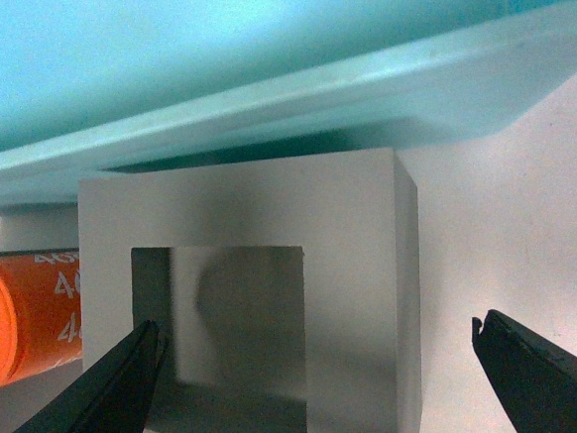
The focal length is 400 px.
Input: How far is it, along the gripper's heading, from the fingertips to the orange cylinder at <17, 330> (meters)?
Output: 0.022 meters
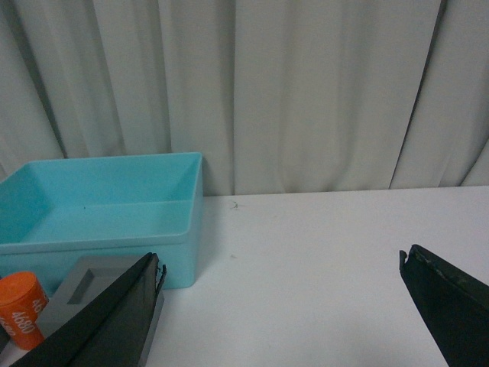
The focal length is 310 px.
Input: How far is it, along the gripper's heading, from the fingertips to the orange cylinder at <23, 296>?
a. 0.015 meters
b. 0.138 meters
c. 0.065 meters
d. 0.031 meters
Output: b
